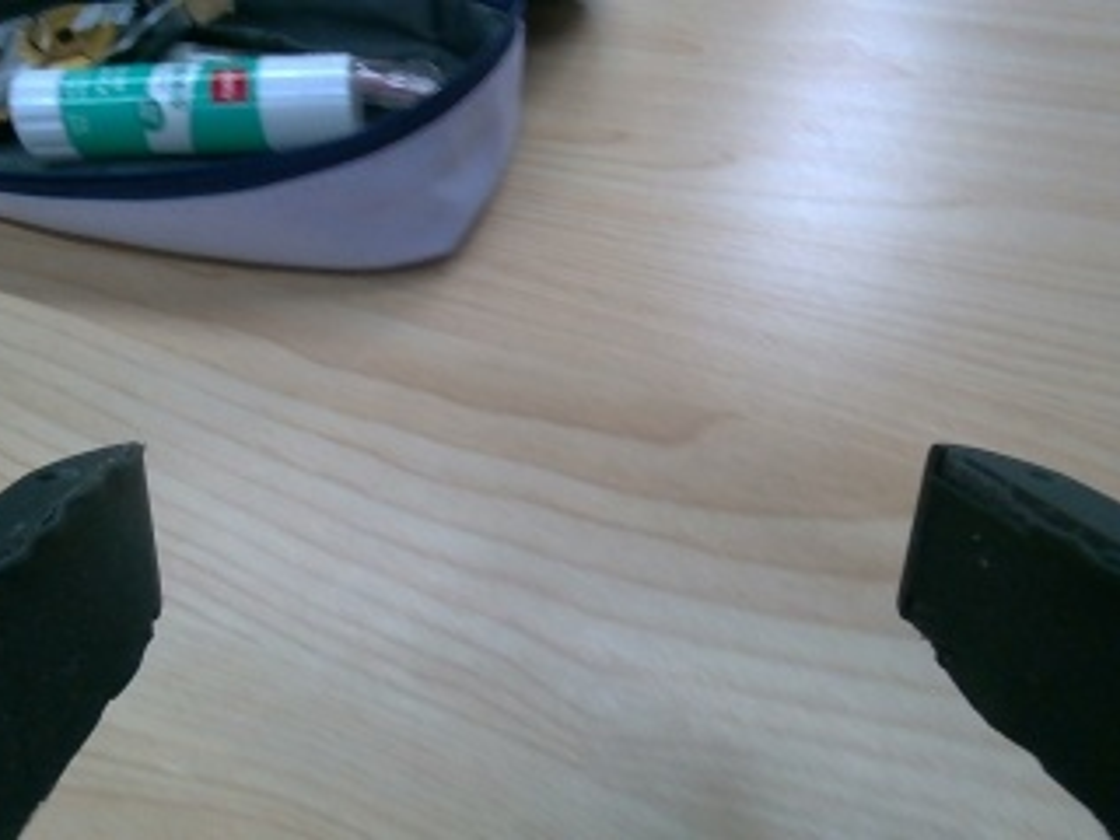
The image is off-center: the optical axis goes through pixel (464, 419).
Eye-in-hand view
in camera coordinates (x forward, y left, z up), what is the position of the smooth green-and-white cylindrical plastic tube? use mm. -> (206, 63, 86)
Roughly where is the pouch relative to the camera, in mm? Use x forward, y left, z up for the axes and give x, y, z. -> (185, 25, 53)
